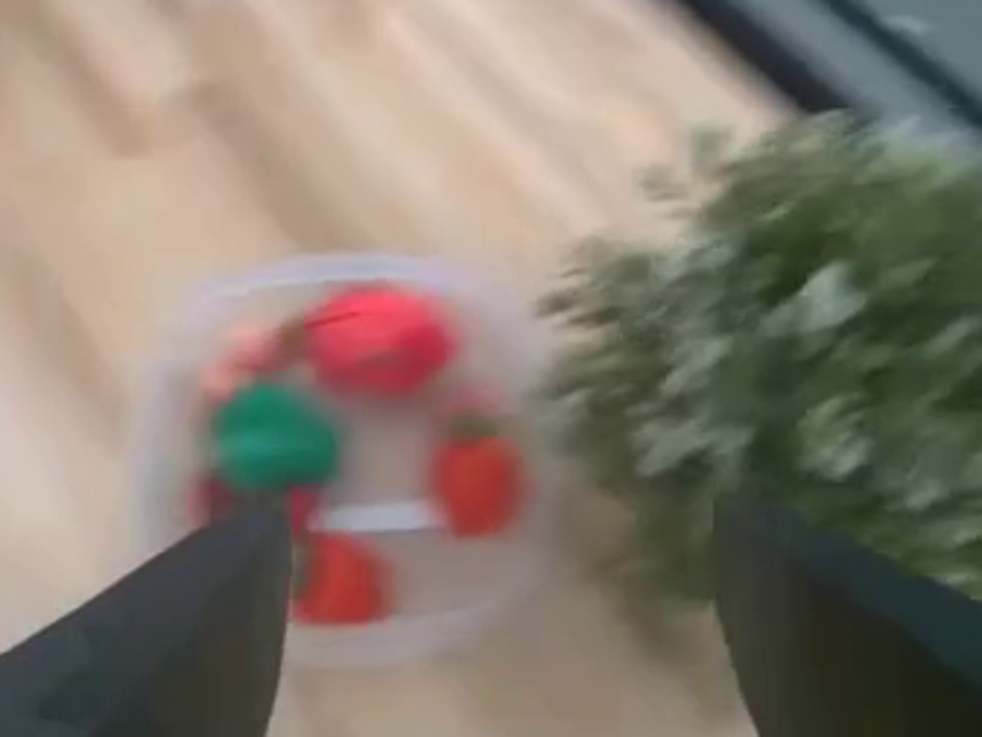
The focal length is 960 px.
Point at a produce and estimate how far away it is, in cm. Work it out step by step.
Pixel: (372, 340)
Edge pixels: (305, 340), (454, 340)
Size in pixels = 454 - 305 = 149 px
Physical size ~ 6.4 cm
Depth = focal length * physical size / size in pixels = 960 * 6.4 / 149 = 41.2 cm
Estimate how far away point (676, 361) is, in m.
0.268
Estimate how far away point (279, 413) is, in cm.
39.0
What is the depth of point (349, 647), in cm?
39.5
